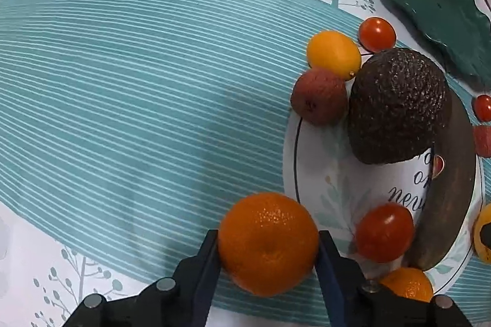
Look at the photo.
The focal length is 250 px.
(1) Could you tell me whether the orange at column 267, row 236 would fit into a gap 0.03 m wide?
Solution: no
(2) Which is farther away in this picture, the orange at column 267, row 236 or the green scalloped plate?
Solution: The more distant is the green scalloped plate.
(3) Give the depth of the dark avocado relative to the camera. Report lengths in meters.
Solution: It's about 0.103 m away.
